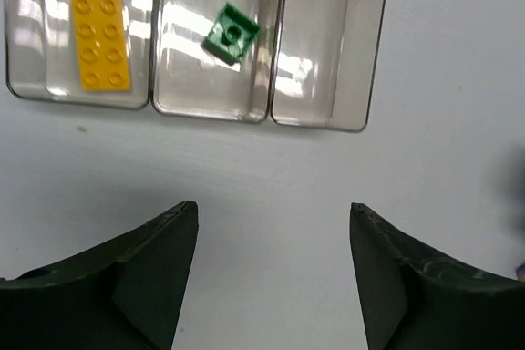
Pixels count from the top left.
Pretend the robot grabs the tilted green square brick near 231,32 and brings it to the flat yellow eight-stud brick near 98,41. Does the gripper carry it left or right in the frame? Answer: left
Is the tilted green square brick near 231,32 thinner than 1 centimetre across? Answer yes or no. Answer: no
